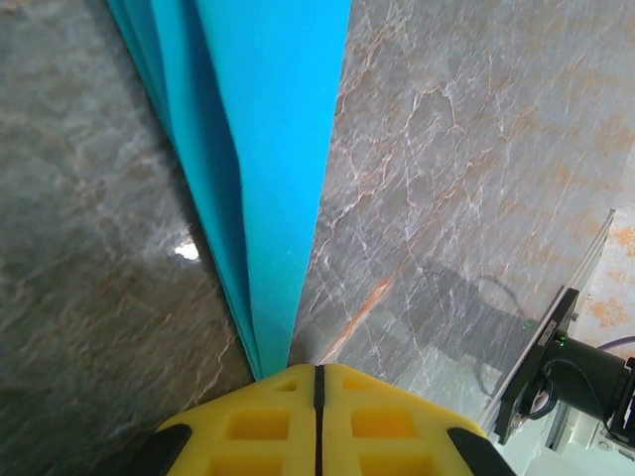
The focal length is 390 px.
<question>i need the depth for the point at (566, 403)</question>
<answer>Approximately 37.2cm</answer>
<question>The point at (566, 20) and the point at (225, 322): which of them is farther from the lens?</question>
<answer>The point at (566, 20)</answer>
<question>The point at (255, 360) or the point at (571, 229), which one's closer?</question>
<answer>The point at (255, 360)</answer>
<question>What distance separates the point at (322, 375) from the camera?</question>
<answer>Approximately 8.3cm</answer>
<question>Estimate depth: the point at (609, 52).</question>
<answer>Approximately 23.1cm</answer>
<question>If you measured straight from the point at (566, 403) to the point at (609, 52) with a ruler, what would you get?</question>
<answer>Approximately 31.2cm</answer>
